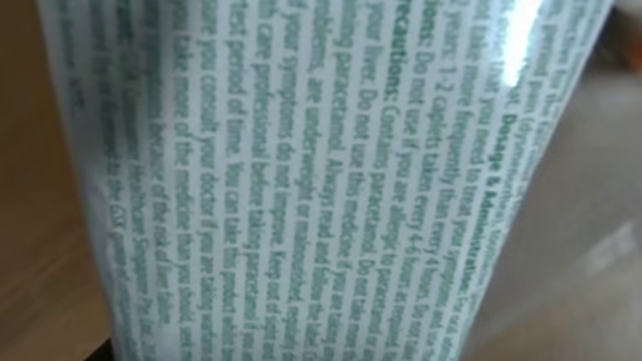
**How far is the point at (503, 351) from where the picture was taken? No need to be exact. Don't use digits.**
three hundred six millimetres

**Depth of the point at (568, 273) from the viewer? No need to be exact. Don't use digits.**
three hundred four millimetres

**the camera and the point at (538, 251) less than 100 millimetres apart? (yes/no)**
no

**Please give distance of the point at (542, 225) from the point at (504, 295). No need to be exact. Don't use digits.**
forty-six millimetres

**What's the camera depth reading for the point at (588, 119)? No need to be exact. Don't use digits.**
two hundred ninety-eight millimetres

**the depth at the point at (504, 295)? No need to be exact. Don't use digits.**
three hundred three millimetres

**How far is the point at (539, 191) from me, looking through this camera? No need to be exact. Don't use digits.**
three hundred millimetres

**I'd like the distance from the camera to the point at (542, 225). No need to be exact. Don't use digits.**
three hundred one millimetres

